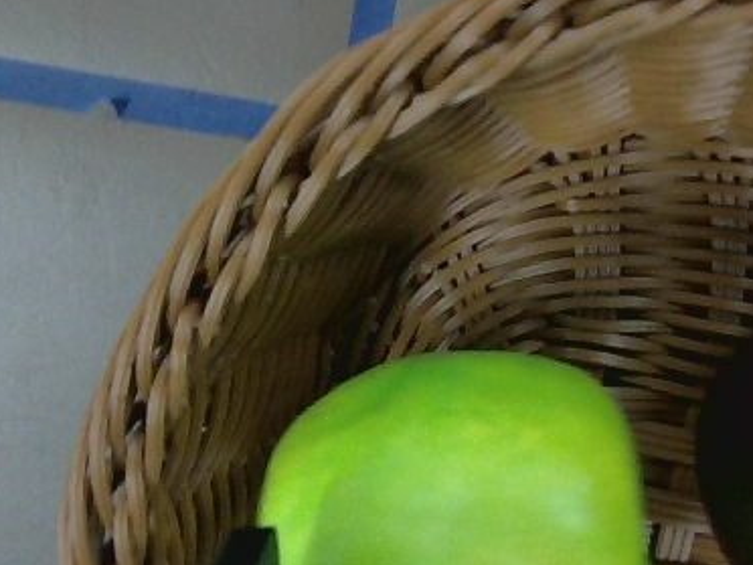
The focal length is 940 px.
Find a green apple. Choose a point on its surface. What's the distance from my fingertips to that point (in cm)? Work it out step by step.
Where the fingertips would meet: pixel (547, 547), depth ~ 16.0 cm
Green apple: pixel (454, 503), depth ~ 16.0 cm
Ahead = object depth - fingertip depth = 16.0 - 16.0 = 0.0 cm
Right of the fingertips ~ -1.6 cm
Down from the fingertips ~ -0.8 cm
Distance = sqrt(ahead**2 + right**2 + down**2) = sqrt(0.0**2 + (-1.6)**2 + (-0.8)**2) = 1.8 cm
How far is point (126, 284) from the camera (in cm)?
23.3
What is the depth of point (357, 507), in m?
0.162
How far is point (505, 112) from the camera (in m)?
0.185
